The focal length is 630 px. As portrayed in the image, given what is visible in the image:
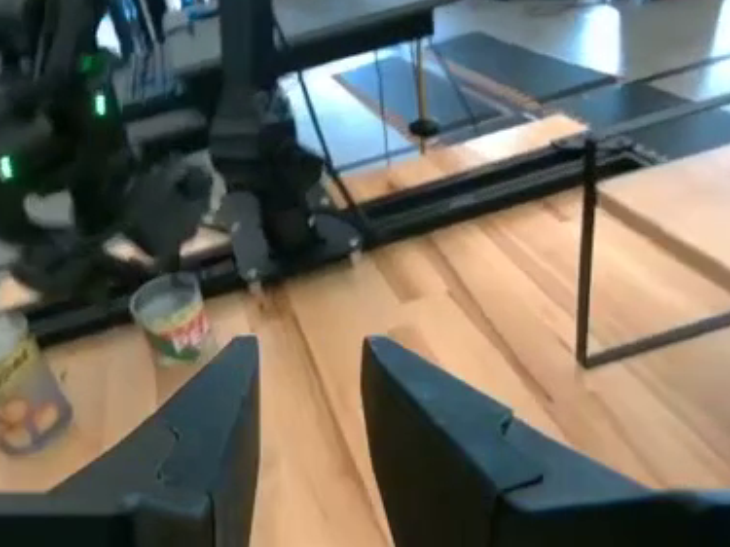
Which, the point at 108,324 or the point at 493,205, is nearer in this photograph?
the point at 108,324

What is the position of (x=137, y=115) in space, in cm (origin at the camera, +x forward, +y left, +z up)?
(101.4, 38.3, 26.6)

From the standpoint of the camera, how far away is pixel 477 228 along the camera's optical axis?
681mm

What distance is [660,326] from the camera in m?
0.53

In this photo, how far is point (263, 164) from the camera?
57.7 centimetres

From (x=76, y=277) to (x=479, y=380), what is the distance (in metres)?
0.31

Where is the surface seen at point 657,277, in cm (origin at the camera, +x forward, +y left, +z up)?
(57.3, -23.9, -0.2)

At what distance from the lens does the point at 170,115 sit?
39.32 inches

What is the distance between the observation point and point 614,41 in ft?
12.19

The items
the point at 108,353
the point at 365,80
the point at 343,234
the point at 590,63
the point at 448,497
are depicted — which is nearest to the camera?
the point at 448,497

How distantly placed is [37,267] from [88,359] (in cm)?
19.7

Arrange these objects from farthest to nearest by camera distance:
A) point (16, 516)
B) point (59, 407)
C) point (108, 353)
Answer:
point (108, 353)
point (59, 407)
point (16, 516)

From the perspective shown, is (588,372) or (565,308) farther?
(565,308)

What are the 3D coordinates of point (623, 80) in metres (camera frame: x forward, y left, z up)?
(3.214, -1.213, 0.922)

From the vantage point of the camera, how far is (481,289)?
0.59 meters

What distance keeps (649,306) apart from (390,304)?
20.6cm

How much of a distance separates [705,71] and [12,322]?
338.5 centimetres

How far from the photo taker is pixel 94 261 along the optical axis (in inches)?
18.26

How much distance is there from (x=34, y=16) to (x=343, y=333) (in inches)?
13.79

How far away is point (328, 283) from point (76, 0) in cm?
35.4

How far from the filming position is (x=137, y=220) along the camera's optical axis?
44.4 cm

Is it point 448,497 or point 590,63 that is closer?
point 448,497

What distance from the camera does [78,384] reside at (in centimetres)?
56.1
